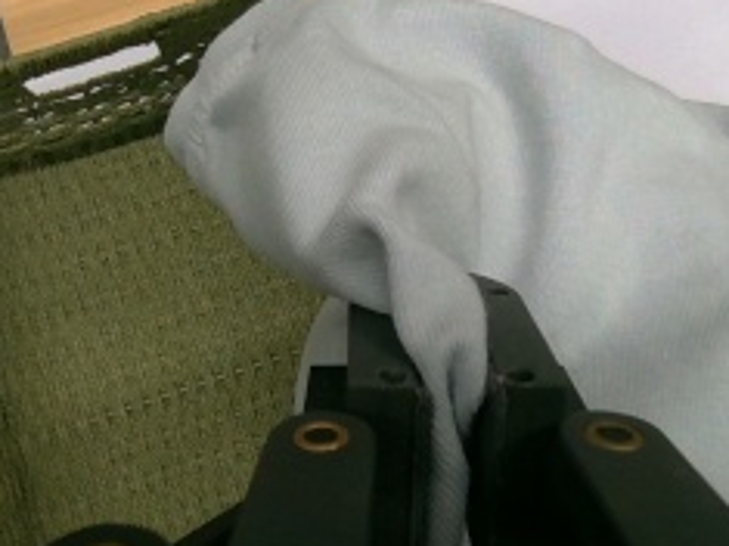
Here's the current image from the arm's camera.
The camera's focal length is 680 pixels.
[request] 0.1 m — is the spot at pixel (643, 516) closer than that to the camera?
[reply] yes
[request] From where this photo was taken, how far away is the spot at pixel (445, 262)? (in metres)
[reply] 0.09
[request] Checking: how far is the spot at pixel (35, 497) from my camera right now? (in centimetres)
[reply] 42
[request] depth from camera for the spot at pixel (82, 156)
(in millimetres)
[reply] 450
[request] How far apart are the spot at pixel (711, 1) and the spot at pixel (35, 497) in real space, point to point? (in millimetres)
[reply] 578
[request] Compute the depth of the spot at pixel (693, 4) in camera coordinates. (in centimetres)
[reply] 49
